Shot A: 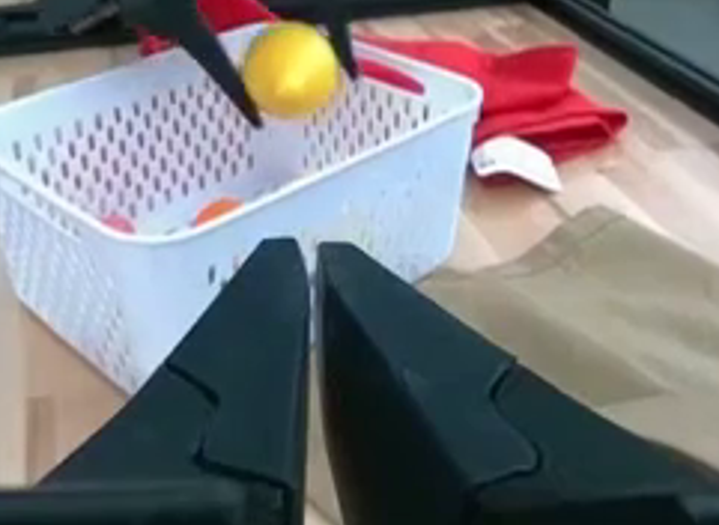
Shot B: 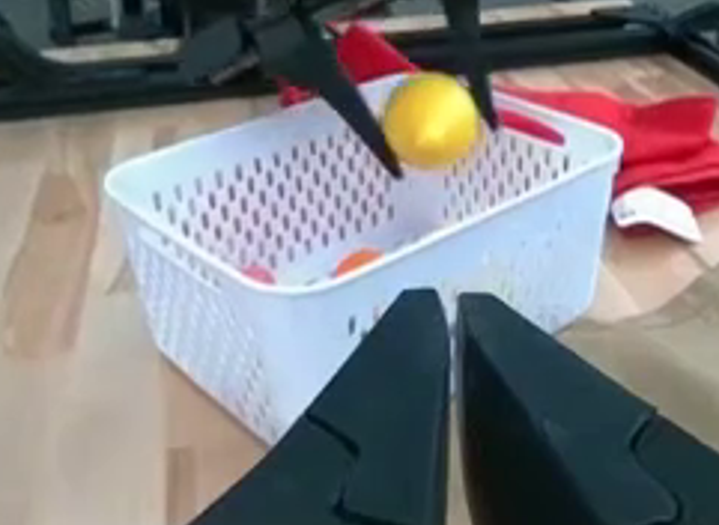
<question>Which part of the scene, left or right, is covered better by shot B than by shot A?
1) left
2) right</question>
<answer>1)</answer>
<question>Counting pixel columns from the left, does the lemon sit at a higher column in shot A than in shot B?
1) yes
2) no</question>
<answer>2)</answer>
